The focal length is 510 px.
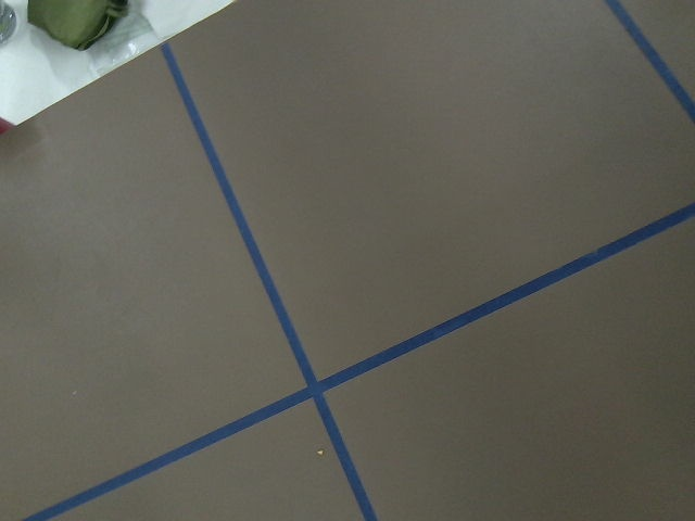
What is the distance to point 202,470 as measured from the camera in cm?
43.4

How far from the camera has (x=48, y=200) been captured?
497 mm

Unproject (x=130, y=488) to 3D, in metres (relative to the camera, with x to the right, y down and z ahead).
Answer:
(-0.191, 0.198, 0.443)

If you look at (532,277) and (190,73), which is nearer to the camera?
(532,277)

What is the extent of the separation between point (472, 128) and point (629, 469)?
0.969ft

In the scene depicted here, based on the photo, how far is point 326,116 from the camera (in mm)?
459

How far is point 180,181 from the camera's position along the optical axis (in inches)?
18.72

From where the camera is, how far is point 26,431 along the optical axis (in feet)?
1.53

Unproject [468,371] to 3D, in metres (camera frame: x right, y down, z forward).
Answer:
(0.097, 0.087, 0.406)

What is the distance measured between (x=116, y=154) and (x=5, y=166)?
0.12 m

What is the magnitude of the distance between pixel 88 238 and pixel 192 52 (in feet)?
0.68

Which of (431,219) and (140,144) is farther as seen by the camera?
(140,144)

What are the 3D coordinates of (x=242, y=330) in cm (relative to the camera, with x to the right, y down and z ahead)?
(-9.3, 5.9, 44.5)

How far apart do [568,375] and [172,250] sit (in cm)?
35.6

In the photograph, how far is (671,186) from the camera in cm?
39.9

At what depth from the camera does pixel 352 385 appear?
0.42m

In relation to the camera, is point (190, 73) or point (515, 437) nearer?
point (515, 437)

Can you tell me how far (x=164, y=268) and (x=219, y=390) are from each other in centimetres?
12.3

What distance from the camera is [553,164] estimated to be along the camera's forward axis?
0.42m

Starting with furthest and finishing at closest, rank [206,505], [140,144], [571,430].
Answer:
[140,144]
[206,505]
[571,430]

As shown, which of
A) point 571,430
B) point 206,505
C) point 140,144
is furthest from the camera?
point 140,144

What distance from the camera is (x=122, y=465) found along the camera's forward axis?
0.45 m

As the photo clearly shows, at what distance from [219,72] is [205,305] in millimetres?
224
